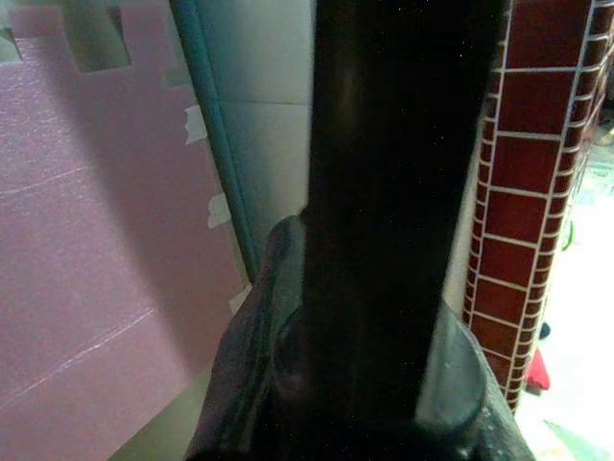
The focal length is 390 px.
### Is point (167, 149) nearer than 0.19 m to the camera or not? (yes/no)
No.

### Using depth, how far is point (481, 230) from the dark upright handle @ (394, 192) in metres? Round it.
0.36

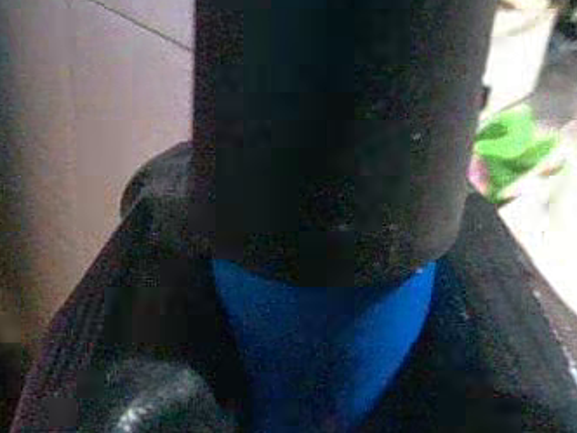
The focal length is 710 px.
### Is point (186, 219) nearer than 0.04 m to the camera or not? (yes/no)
No.

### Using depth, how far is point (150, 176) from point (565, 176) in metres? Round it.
0.98

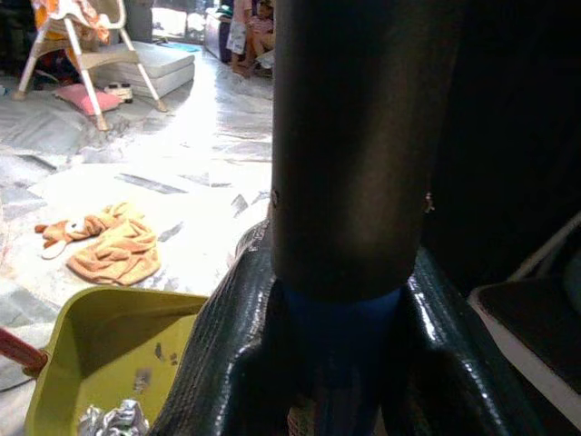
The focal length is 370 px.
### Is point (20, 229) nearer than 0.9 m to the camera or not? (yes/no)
No.

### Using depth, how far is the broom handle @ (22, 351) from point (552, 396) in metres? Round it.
0.80

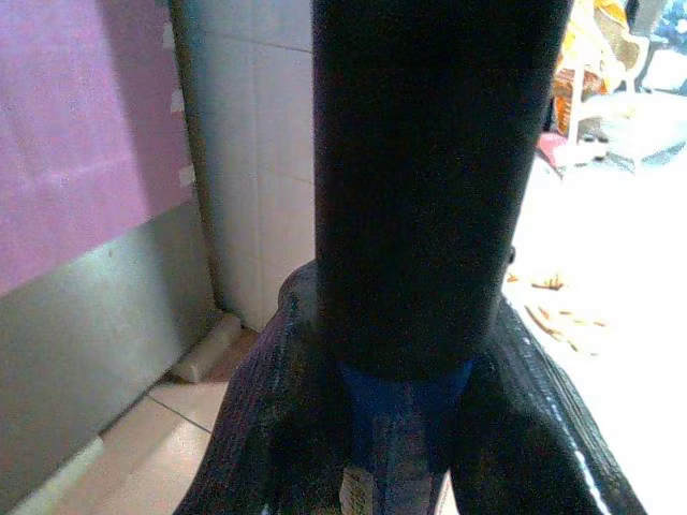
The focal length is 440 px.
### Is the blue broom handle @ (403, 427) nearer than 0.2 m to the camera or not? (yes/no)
Yes.

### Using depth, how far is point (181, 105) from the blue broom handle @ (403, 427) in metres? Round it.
0.81

